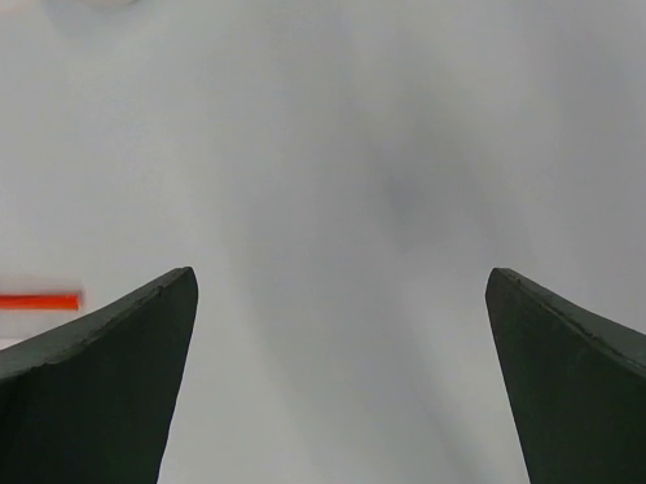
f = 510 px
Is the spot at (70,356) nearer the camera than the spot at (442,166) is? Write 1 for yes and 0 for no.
1
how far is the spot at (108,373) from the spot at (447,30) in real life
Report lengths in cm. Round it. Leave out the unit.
32
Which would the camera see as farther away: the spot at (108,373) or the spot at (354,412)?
spot at (354,412)
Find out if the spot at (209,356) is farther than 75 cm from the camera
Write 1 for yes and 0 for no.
0
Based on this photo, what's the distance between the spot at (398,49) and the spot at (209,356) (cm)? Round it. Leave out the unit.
26
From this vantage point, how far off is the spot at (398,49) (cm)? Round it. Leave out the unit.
35
